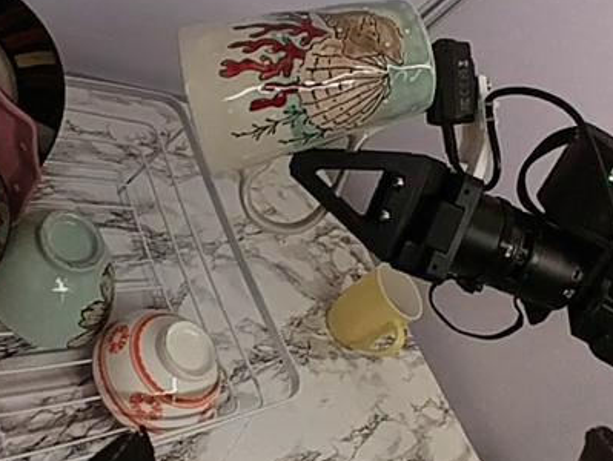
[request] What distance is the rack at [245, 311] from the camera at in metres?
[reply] 0.569 metres
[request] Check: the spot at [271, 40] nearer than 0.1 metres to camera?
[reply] no
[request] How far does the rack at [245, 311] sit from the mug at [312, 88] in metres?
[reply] 0.352 metres
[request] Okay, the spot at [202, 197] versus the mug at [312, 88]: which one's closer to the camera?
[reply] the mug at [312, 88]
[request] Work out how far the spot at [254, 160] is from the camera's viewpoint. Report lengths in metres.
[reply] 0.280 metres
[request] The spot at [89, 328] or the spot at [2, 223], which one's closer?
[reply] the spot at [2, 223]
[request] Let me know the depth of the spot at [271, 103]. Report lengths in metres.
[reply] 0.261 metres
